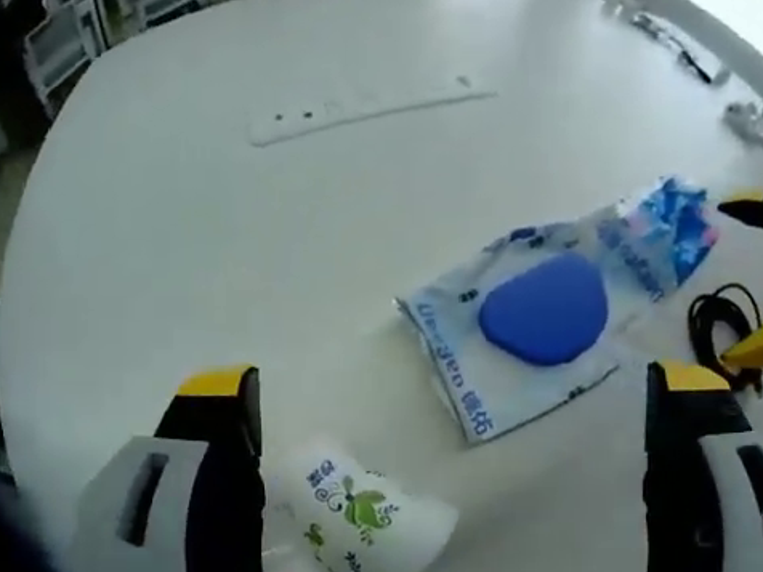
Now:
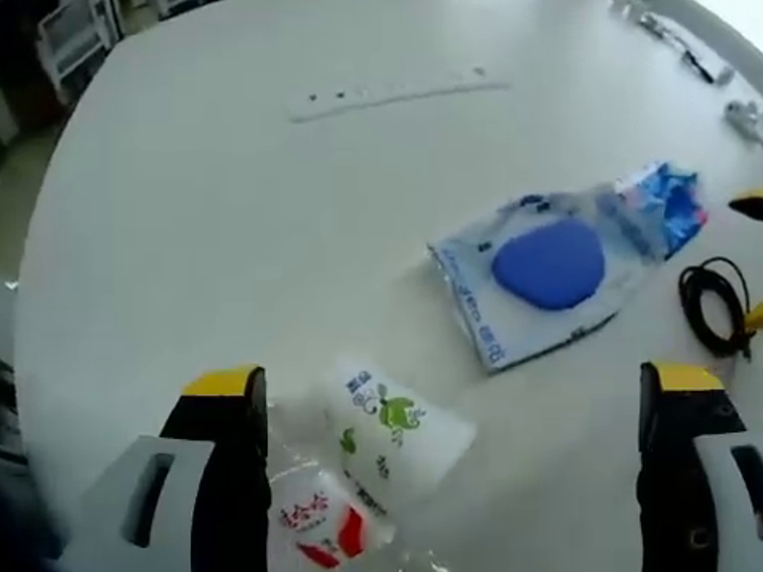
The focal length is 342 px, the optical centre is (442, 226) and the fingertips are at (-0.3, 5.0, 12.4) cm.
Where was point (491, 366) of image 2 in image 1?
[476, 438]
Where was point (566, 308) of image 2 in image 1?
[564, 362]
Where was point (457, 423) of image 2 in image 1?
[436, 512]
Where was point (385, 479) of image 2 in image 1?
out of view
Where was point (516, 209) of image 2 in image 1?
[505, 246]
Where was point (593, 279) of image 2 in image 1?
[595, 324]
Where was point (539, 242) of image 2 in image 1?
[532, 285]
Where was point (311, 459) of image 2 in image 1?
[282, 543]
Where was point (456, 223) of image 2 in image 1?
[435, 268]
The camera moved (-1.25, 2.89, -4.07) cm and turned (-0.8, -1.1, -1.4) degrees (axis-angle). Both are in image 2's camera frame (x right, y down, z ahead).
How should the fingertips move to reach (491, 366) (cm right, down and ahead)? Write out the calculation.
Same point in image 1: (476, 438)
Lens distortion: too large to triangulate
Depth: about 21.6 cm
Right of the camera: about 3.3 cm
Down from the camera: about 9.5 cm
Offset = (right, down, depth) - fingertips = (3.3, 9.5, 21.6) - (-0.3, 5.0, 12.4) = (3.6, 4.5, 9.2) cm
Is that point where the fingertips would close? no
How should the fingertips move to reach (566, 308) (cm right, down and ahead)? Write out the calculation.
Same point in image 1: (564, 362)
Lens distortion: too large to triangulate
Depth: about 25.5 cm
Right of the camera: about 10.0 cm
Down from the camera: about 6.6 cm
Offset = (right, down, depth) - fingertips = (10.0, 6.6, 25.5) - (-0.3, 5.0, 12.4) = (10.3, 1.6, 13.1) cm
Is that point where the fingertips would close? no
